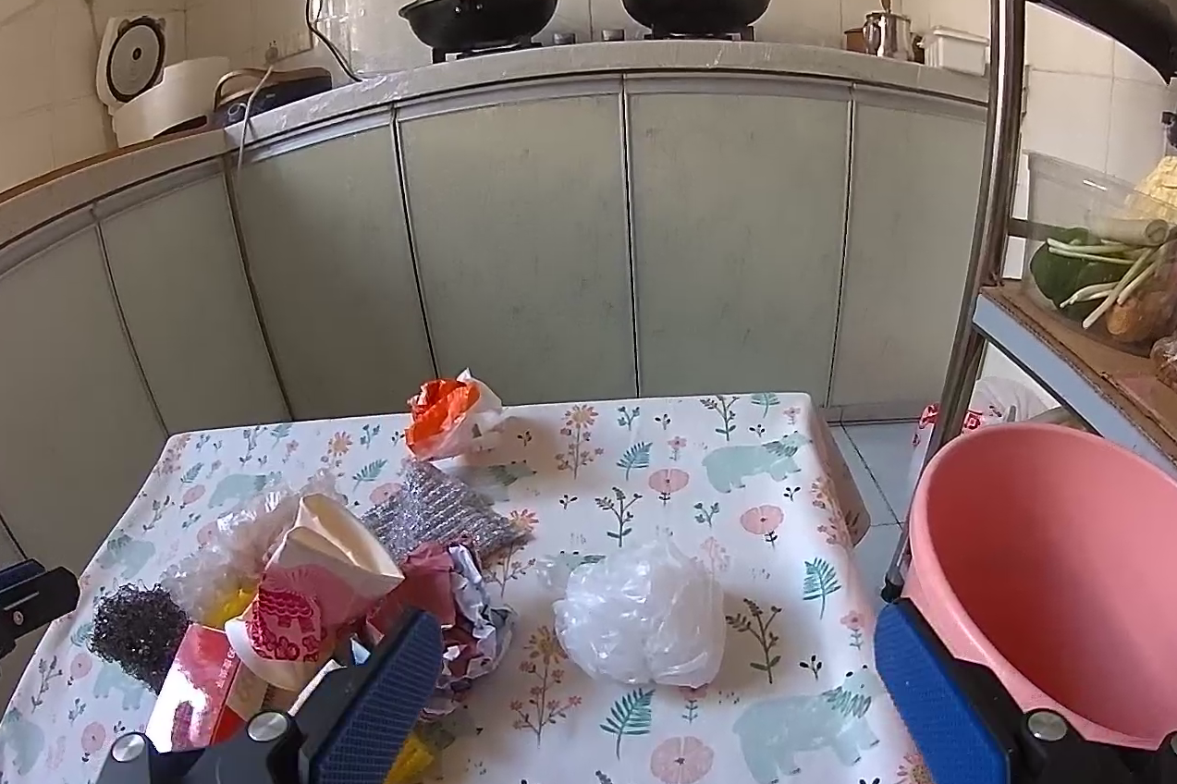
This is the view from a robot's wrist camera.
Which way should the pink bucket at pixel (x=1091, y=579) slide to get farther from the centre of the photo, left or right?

right

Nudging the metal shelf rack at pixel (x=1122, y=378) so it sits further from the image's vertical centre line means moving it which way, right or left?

right

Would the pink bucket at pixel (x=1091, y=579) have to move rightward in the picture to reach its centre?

no

